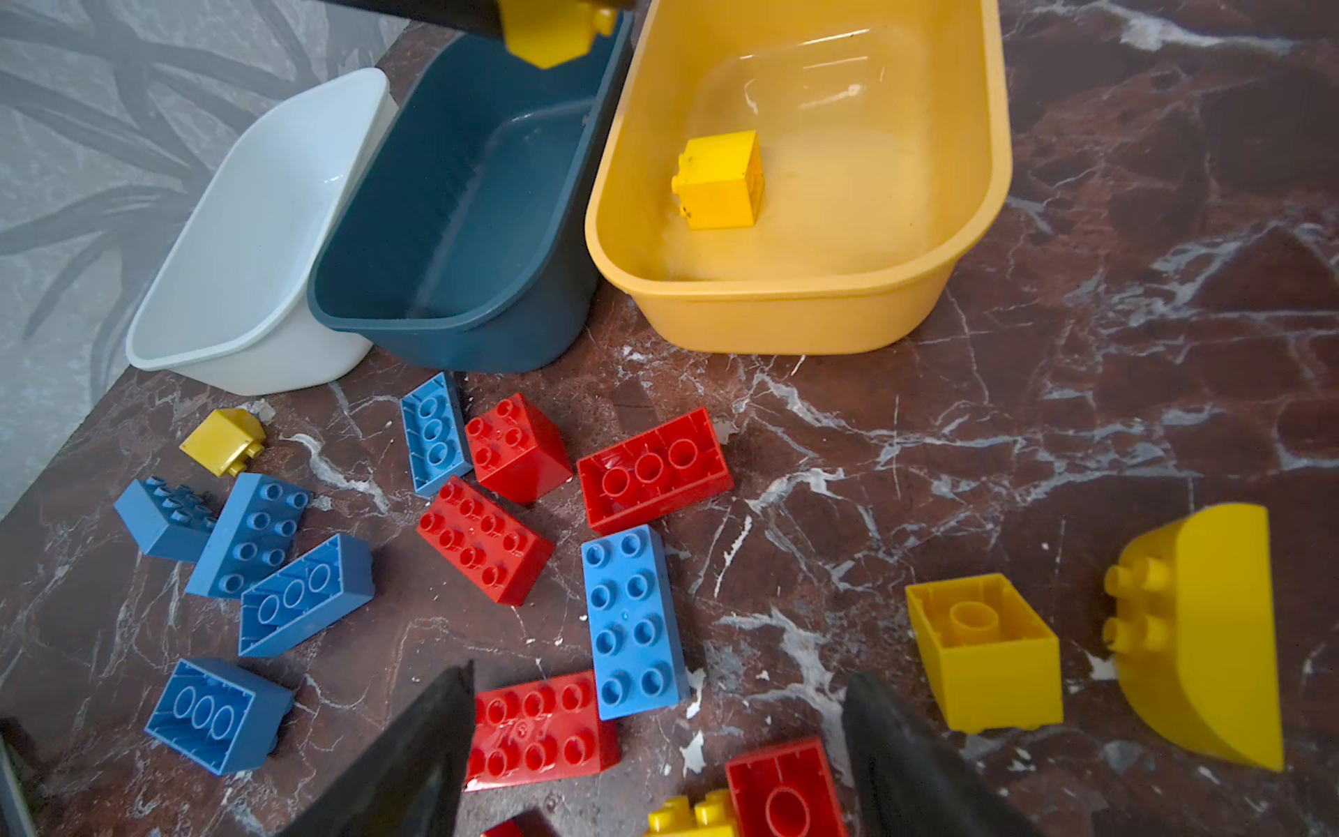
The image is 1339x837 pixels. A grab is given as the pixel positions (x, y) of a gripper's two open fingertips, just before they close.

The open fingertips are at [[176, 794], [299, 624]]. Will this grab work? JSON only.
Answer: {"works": false, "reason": "blocked"}

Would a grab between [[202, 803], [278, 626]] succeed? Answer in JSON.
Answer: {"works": false, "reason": "blocked"}

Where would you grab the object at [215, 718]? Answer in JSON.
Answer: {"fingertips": [[211, 651], [280, 764]]}

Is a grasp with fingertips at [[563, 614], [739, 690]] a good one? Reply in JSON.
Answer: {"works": true}

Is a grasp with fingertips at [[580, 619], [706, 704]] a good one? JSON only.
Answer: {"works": true}

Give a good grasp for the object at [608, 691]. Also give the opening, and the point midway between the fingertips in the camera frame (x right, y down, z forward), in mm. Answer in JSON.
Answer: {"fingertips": [[566, 568], [716, 631]], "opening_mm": 73, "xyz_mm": [-7, 71, 203]}

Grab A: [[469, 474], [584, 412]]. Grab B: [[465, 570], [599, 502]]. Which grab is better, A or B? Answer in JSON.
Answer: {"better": "A", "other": "misses"}

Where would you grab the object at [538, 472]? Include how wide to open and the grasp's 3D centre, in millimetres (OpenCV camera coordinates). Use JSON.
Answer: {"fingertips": [[469, 490], [592, 421]], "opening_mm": 73, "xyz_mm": [-62, 16, 240]}

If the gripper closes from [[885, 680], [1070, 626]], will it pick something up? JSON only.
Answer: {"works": true}

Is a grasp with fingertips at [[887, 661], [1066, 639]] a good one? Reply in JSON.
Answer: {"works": true}

